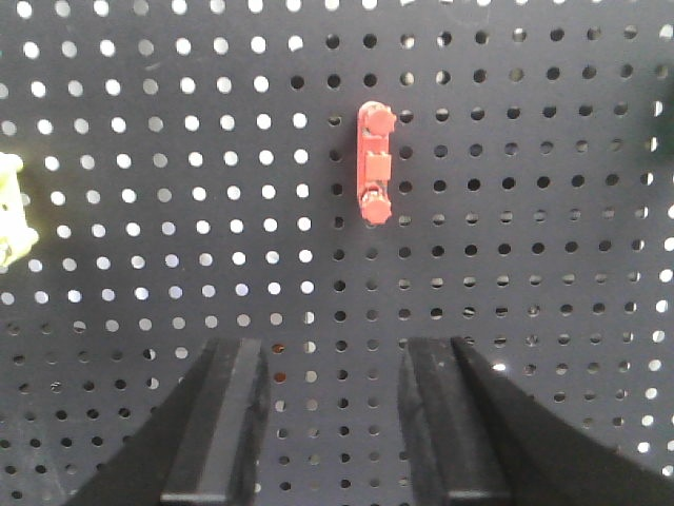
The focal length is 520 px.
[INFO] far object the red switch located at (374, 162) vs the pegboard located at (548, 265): pegboard
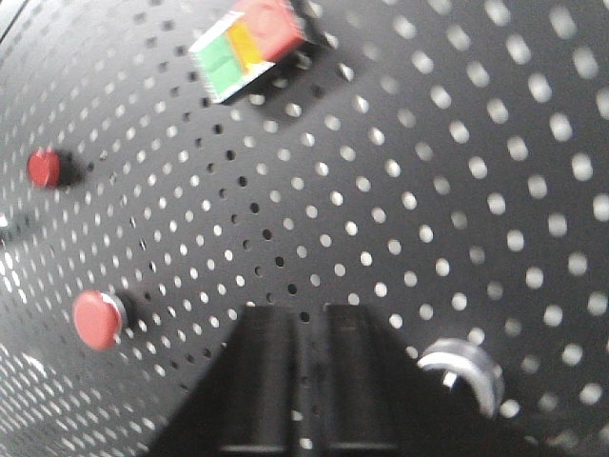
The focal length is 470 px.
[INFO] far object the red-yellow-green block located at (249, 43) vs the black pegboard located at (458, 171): red-yellow-green block
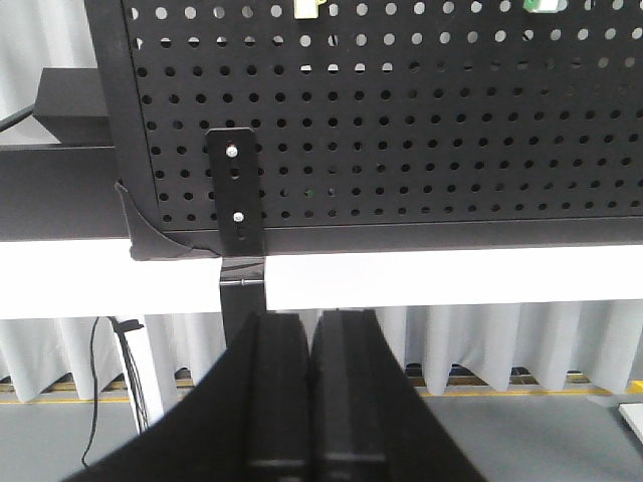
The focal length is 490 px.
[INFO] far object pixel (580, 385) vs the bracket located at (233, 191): pixel (580, 385)
